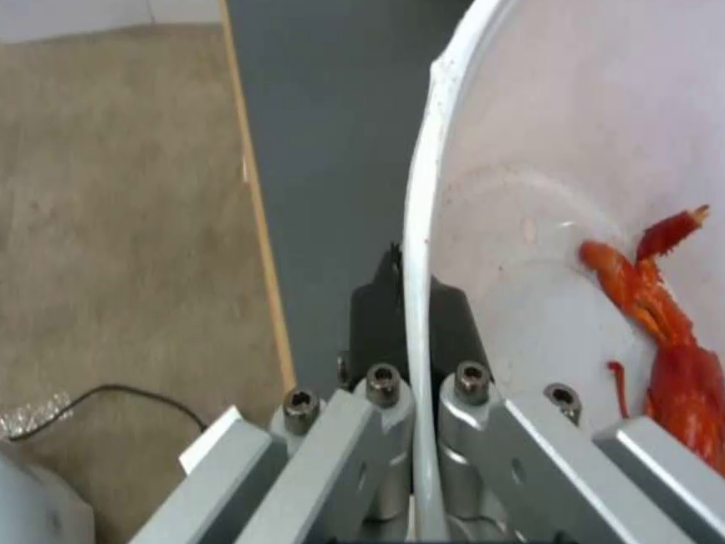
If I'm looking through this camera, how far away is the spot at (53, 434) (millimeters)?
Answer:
approximately 849 mm
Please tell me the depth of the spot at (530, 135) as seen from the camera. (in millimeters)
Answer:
approximately 181 mm
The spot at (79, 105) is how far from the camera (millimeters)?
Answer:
approximately 1129 mm
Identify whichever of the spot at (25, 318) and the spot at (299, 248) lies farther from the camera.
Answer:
the spot at (25, 318)
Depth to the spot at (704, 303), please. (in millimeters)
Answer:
approximately 192 mm
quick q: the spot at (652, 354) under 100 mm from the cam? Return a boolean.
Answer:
false
